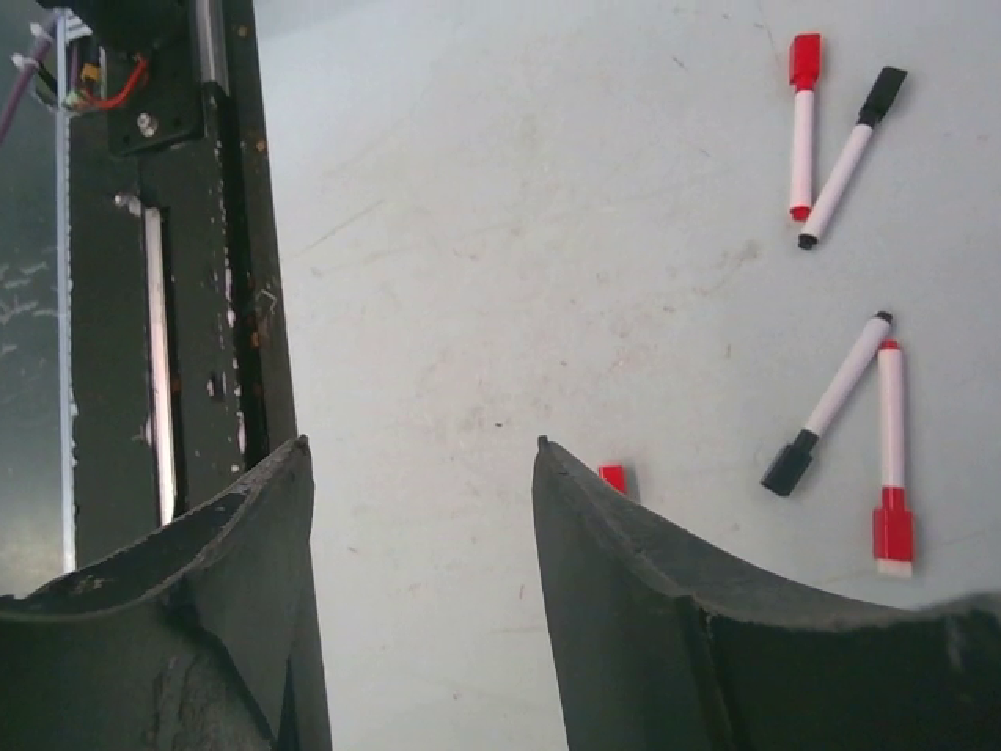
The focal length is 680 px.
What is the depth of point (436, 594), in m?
0.363
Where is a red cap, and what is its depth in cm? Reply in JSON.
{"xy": [803, 51], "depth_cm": 36.3}
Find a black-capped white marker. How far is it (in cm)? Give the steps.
Position in the image: (887, 85)
Endpoints: (801, 247), (895, 70)
Span in pixels = sqrt((895 - 801)^2 + (247 - 70)^2) = 200 px
Real span ≈ 10.5 cm
Depth = focal length * real span / span in pixels = 680 * 10.5 / 200 = 35.7 cm
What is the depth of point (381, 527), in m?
0.378
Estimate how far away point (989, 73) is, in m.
0.348
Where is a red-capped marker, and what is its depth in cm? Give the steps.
Position in the image: (891, 519)
Endpoints: (894, 341), (894, 575)
Span in pixels = 575 - 341 = 234 px
Real span ≈ 11.0 cm
Depth = focal length * real span / span in pixels = 680 * 11.0 / 234 = 32.0 cm
